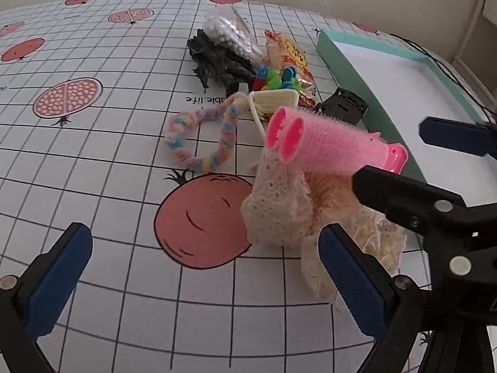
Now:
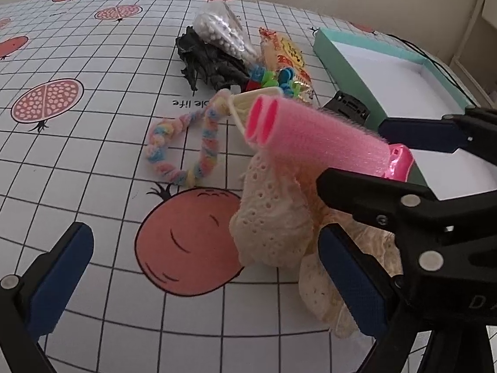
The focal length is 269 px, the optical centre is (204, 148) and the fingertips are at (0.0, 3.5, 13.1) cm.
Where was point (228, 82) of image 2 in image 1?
[236, 80]
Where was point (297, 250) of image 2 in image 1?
[299, 233]
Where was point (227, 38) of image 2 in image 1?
[235, 40]
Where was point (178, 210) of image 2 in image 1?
[193, 193]
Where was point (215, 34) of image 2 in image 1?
[224, 36]
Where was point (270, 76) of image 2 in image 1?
[275, 74]
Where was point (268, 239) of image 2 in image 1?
[274, 223]
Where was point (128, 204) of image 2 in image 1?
[148, 188]
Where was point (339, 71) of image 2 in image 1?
[341, 70]
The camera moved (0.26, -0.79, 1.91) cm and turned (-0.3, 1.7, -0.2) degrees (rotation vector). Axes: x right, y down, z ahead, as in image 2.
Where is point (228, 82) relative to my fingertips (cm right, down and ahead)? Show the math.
In image 1: (236, 80)
Lens distortion: small
Corrected for the turn = (236, 80) rotated by (0.3, -1.7, 0.2) degrees = (228, 79)
Shift in y = 79 - 82 = -3 px, too small to triangulate
Depth ~ 21.6 cm
Right of the camera = (x - centre x) * depth / focal length = (228 - 204) * 21.6 / 269 = 1.9 cm
Down from the camera = (y - centre y) * depth / focal length = (82 - 148) * 21.6 / 269 = -5.3 cm
Offset = (right, down, depth) - fingertips = (1.9, -5.3, 21.6) - (0.0, 3.5, 13.1) = (1.9, -8.8, 8.5) cm
Between the fingers? no
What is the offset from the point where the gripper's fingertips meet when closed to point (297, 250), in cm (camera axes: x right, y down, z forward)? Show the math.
In image 1: (299, 233)
Lens distortion: too large to triangulate
Depth ~ 11.3 cm
Right of the camera ~ 4.4 cm
Down from the camera ~ 4.8 cm
Offset = (right, down, depth) - fingertips = (4.4, 4.8, 11.3) - (0.0, 3.5, 13.1) = (4.4, 1.3, -1.8) cm
Between the fingers? maybe
